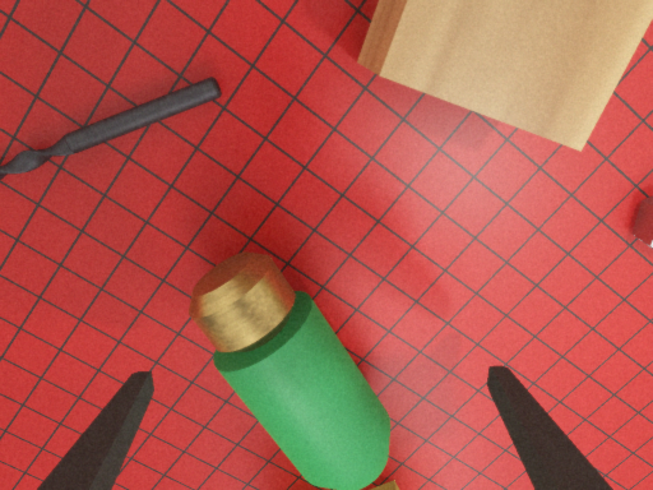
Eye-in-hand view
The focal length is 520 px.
Which would the camera see as farther away: pixel (559,370) or the plug at (292,371)?
Pixel (559,370)

how far away is pixel (190,291) from the camera in this shot
In inches, please. Round it.
4in

Taking 4in as the threshold, is the block at (512,56) beyond it from the camera?
Nope

How far does the camera sit from pixel (38,297)? In inches, please. Round it.
4in

Give me the depth of pixel (430,313). In inches, please. Round it.
5in

Compare the depth of pixel (455,463) and pixel (208,68). Which is farther?
Pixel (455,463)

For this image, determine the depth of pixel (449,304). In inches, please. Round it.
4in

